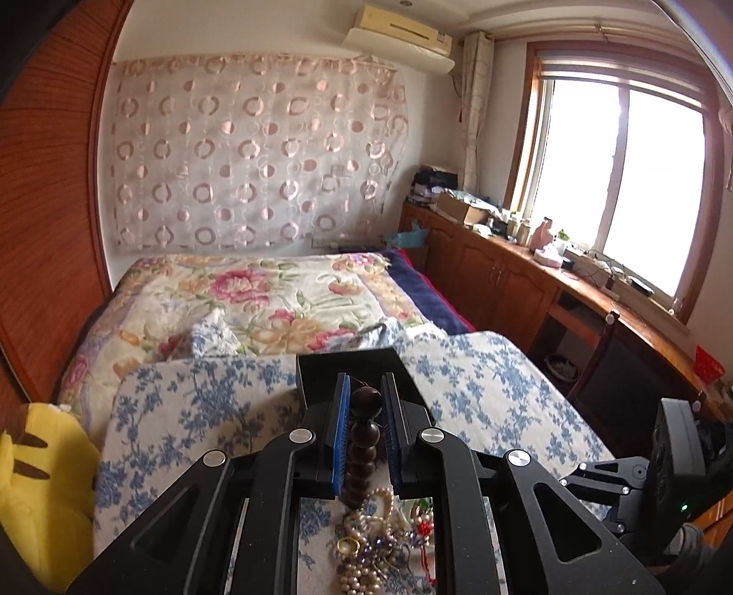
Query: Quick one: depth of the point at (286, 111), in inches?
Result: Roughly 60.5 in from the viewpoint.
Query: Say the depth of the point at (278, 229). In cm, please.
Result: Close to 200.2 cm.
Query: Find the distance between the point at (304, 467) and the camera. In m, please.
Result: I'd say 0.069 m.
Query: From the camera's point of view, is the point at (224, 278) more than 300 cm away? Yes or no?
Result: No.
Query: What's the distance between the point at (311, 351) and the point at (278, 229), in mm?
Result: 1473 mm or so.
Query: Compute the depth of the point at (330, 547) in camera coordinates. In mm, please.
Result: Estimated at 188 mm.
